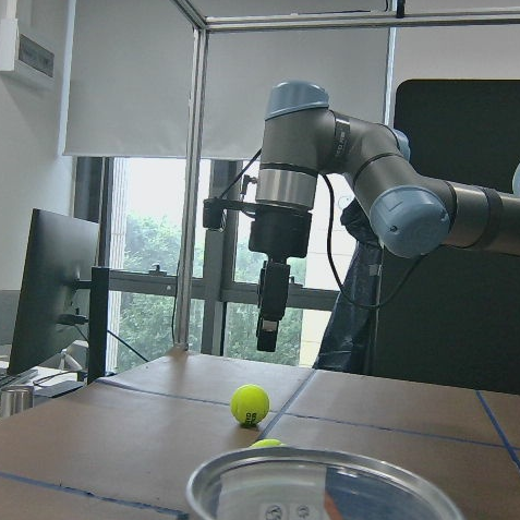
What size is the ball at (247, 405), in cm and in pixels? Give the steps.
Physical span ≈ 6.5 cm
Endpoints: (235, 418), (263, 390)
Apparent span = sqrt((263 - 235)^2 + (418 - 390)^2) = 40 px
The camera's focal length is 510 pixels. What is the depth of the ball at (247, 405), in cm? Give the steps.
Distance from the camera = focal length * physical span / apparent span = 510 * 6.5 / 40 = 82.9 cm
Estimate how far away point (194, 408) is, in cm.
93.5
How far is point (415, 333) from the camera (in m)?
2.101
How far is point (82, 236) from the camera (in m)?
1.248
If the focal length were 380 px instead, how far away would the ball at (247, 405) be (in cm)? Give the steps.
Distance from the camera = focal length * physical span / apparent span = 380 * 6.5 / 40 = 61.8 cm
